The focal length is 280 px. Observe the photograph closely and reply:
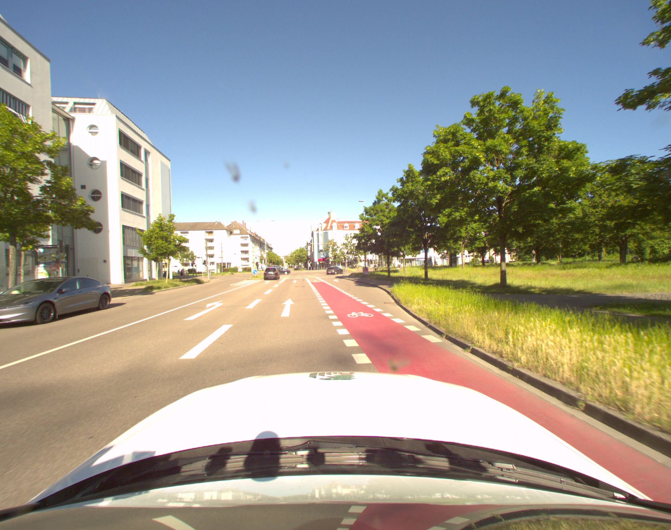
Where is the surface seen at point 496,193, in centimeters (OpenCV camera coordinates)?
(676, -298, 1194)

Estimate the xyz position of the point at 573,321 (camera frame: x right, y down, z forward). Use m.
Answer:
(4.05, 0.95, 4.86)

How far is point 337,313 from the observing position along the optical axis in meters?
9.31

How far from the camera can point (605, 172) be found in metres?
6.95

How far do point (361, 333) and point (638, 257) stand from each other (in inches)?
1083

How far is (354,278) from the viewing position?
33182 millimetres

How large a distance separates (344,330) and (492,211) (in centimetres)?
1017

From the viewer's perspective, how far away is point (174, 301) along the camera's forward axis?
1404cm

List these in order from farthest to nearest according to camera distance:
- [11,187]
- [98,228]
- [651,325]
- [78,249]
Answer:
[78,249], [98,228], [11,187], [651,325]

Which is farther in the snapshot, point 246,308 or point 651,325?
point 246,308

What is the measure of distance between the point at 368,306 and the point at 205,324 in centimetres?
581

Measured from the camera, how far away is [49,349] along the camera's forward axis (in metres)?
5.45

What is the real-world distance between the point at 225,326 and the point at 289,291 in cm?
1068

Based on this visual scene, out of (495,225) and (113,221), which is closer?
(495,225)

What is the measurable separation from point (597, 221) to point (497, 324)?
16.5 feet

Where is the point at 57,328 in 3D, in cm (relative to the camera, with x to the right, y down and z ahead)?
(-813, 182, 790)

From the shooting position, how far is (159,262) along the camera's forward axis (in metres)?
31.1

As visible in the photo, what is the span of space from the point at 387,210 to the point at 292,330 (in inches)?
969

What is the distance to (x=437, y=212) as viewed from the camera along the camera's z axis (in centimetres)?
1539

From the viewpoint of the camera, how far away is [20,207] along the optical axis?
10.2 meters

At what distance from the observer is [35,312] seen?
8187 millimetres

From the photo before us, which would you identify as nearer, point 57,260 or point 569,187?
point 569,187

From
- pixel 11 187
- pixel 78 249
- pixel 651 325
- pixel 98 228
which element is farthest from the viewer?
pixel 78 249
